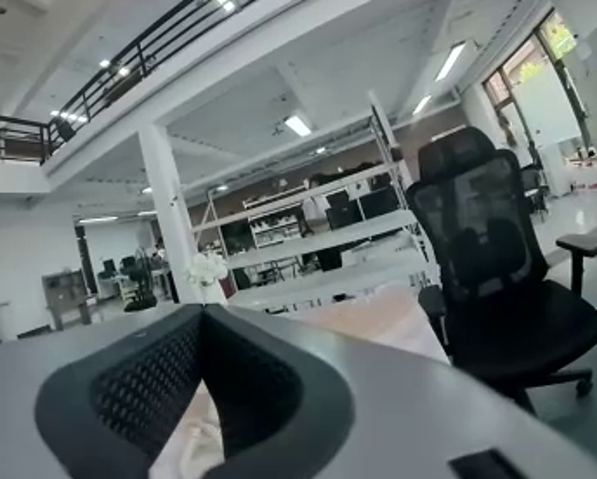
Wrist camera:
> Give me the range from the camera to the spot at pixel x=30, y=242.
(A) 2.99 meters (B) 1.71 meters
A
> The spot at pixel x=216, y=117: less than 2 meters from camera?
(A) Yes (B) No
B
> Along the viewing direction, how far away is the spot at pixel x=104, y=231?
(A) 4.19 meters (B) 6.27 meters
A
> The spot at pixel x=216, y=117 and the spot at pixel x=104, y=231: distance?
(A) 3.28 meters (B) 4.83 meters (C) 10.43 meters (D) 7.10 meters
A
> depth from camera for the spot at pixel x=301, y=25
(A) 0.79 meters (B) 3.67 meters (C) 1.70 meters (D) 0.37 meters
C
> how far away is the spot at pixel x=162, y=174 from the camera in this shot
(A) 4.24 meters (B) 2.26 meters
B
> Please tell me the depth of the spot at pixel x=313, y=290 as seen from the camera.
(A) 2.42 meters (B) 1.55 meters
A
